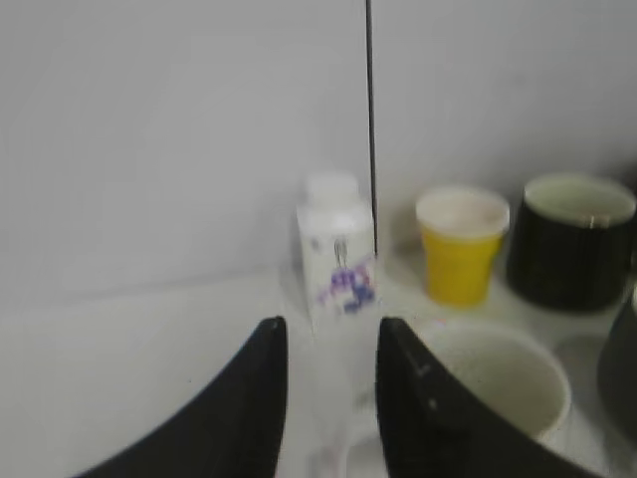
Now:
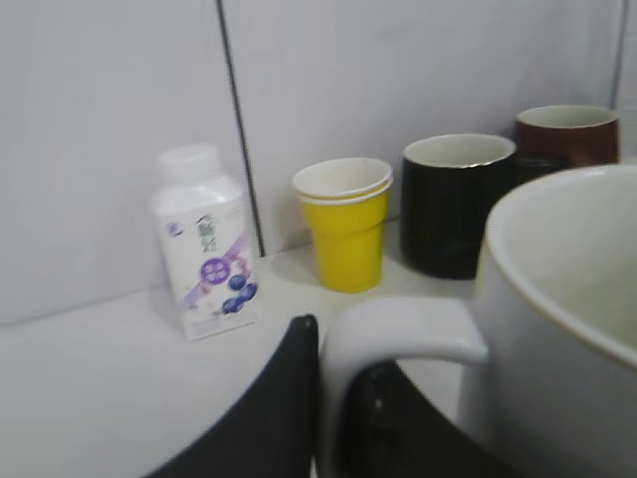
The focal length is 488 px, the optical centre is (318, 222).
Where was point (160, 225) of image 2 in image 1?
[304, 238]
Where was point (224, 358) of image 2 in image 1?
[342, 350]
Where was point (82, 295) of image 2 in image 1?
[229, 269]
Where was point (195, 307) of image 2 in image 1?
[323, 304]
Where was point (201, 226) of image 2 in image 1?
[337, 243]
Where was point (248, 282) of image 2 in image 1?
[368, 291]
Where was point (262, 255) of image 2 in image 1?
[376, 254]
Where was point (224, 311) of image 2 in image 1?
[345, 310]
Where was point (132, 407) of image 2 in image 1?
hidden
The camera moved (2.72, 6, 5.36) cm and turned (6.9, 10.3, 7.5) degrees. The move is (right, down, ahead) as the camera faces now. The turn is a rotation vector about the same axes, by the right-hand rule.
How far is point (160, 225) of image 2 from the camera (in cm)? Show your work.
Match in image 1: (304, 238)
Lens distortion: small
Without the rotation = (304, 238) rotated by (-6.9, -10.3, -7.5) degrees = (220, 306)
Parallax in y = 306 - 225 = 81 px
Pixels from centre = 306 - 222 = 84 px
Depth = (focal length * move down - pixels from centre * move ahead) / parallax = (488 * 6 - 84 * 5.36) / 81 = (2928 - 450.24) / 81 = 2477.76 / 81 = 30.6 cm
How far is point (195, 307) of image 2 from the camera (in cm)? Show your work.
Match in image 1: (323, 304)
Lens distortion: small
Without the rotation = (323, 304) rotated by (-6.9, -10.3, -7.5) degrees = (249, 372)
Parallax in y = 372 - 307 = 65 px
Pixels from centre = 372 - 222 = 150 px
Depth = (focal length * move down - pixels from centre * move ahead) / parallax = (488 * 6 - 150 * 5.36) / 65 = (2928 - 804) / 65 = 2124 / 65 = 32.7 cm
